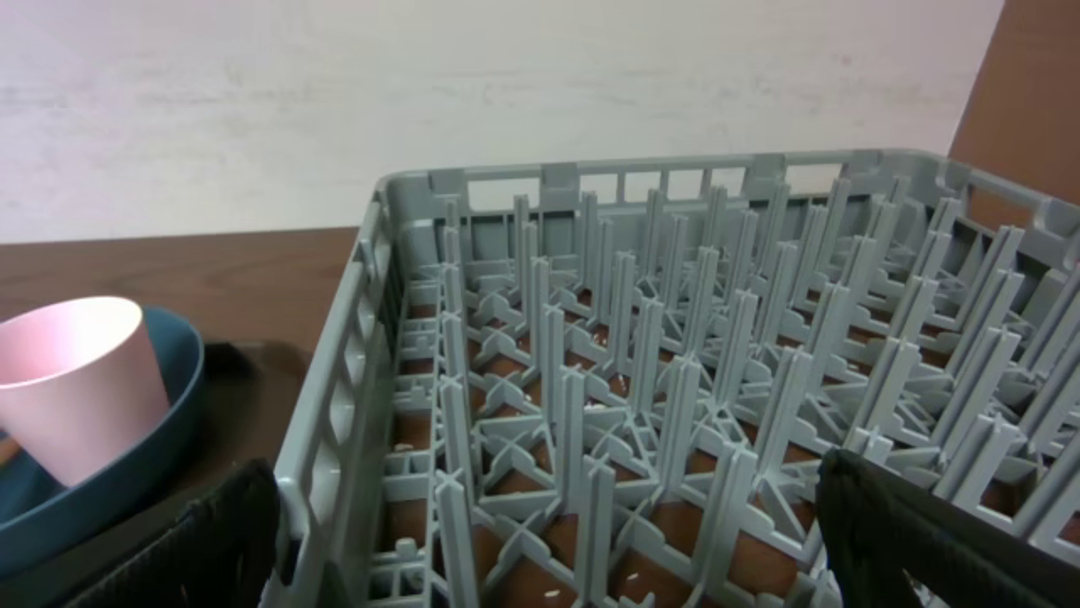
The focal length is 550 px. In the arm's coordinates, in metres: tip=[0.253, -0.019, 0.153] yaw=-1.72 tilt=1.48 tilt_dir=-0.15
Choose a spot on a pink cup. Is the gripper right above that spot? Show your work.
Pink cup: at (85, 399)
Going straight down, the gripper lands: below the picture
Offset right in the picture: about -0.214 m
Offset up in the picture: about 0.131 m
Picture right, in the arm's axes = (cos(yaw), sin(yaw)) = (cos(-1.72), sin(-1.72)) = (-0.149, -0.989)
Picture up, in the arm's axes = (-sin(yaw), cos(yaw)) = (0.989, -0.149)
Move = offset right * picture right + offset up * picture up = -0.214 * (-0.149, -0.989) + 0.131 * (0.989, -0.149) = (0.161, 0.192) m
New position = tip + move = (0.253, -0.019) + (0.161, 0.192) = (0.414, 0.173) m
Length of the move = sqrt(0.161^2 + 0.192^2) = 0.251 m
Lined up (within 0.02 m)? 0.251 >= 0.02, so no
